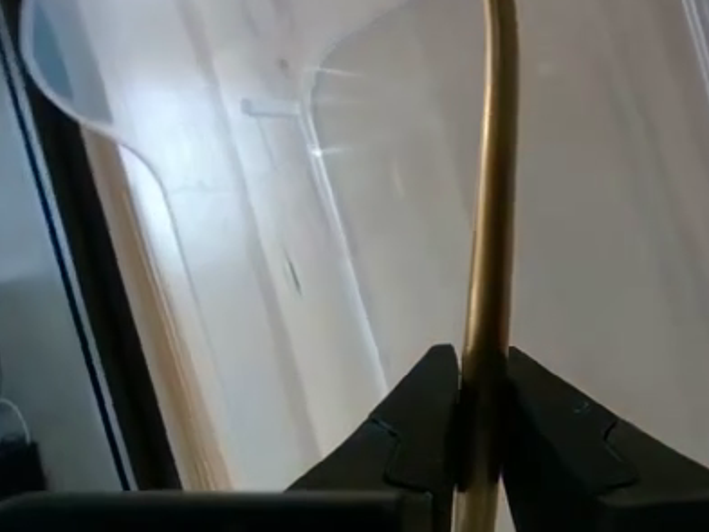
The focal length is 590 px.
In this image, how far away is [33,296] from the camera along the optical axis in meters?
2.280

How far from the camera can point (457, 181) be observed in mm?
167

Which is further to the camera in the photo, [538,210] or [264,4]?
[264,4]

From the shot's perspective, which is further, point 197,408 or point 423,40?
point 197,408

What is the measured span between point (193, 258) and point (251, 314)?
3.7 cm

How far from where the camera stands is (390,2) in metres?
0.170

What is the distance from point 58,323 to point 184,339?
7.158 feet

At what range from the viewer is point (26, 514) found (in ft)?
0.121

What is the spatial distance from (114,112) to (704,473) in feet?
0.860

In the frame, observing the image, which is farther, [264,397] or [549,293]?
[264,397]

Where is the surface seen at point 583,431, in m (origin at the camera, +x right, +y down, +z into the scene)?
(0.028, 0.020, 0.068)

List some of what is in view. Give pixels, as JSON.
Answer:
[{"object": "clear bin", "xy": [208, 89]}, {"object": "gold utensil", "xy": [488, 195]}]

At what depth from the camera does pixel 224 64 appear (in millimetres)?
216

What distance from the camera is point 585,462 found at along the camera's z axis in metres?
0.062

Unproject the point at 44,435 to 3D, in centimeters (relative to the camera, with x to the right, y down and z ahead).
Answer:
(-120.3, 66.4, 242.7)

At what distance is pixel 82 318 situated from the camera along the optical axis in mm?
287

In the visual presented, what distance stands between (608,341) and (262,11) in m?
0.153

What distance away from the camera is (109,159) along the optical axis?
27.2cm
